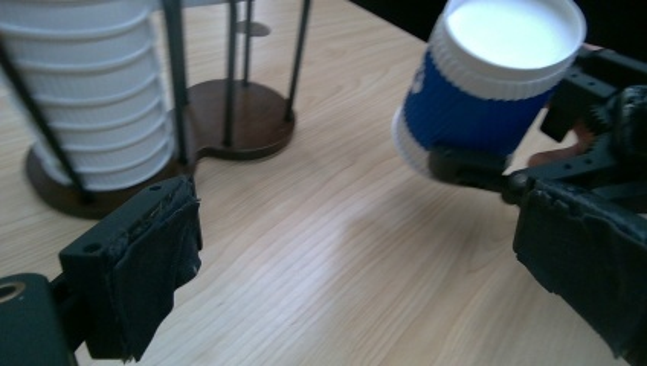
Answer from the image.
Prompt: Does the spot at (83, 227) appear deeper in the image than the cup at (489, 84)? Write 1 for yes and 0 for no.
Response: 1

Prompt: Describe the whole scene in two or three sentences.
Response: A blue and white cup is held at a tilt by a black mechanical gripper on the right. On the left, a stack of white ribbed items stands in a holder with a dark brown base and thin dark rods. Dark gripper fingers show at the lower left and right edges.

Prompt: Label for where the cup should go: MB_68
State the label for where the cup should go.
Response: MB_68

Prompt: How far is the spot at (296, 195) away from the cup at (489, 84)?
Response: approx. 15.4 cm

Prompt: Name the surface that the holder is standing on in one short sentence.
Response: It stands on a light wood-grain tabletop.

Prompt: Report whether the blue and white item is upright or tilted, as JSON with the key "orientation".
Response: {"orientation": "tilted"}

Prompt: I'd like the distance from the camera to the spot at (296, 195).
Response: approx. 25.8 cm

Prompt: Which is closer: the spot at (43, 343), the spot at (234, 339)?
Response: the spot at (43, 343)

